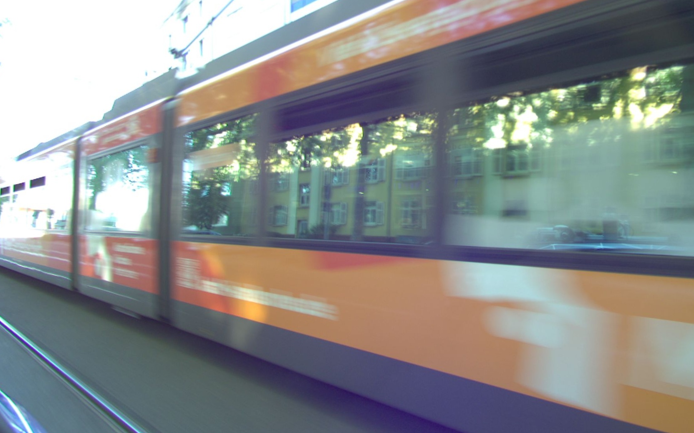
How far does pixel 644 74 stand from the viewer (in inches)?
68.8

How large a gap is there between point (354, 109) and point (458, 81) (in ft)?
2.61

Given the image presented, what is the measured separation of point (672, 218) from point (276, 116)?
9.19 ft

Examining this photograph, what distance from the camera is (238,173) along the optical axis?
12.8ft

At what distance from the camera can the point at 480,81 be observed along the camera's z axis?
236cm

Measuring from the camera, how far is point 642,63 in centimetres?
177

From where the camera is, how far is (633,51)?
180 centimetres

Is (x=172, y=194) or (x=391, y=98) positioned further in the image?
(x=172, y=194)

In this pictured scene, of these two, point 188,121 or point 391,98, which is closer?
point 391,98

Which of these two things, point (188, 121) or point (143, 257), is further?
point (143, 257)

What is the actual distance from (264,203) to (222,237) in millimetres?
721

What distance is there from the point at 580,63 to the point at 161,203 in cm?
451

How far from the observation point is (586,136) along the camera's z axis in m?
1.99

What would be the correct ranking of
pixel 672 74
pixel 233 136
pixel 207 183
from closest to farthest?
pixel 672 74 → pixel 233 136 → pixel 207 183

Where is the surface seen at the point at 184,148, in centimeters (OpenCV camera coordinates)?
(-182, -74, 469)

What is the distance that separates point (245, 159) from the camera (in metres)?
4.00

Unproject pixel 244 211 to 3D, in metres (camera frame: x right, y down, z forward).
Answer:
(-0.93, -0.04, 3.79)

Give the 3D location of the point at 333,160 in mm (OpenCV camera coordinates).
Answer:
(-104, -410, 3137)

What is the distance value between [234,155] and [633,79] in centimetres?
321

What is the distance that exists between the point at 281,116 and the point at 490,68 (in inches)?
69.9

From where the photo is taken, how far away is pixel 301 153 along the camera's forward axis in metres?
3.44

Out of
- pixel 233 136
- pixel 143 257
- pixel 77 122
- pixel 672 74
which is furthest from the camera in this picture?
pixel 77 122

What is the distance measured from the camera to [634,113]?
186 centimetres
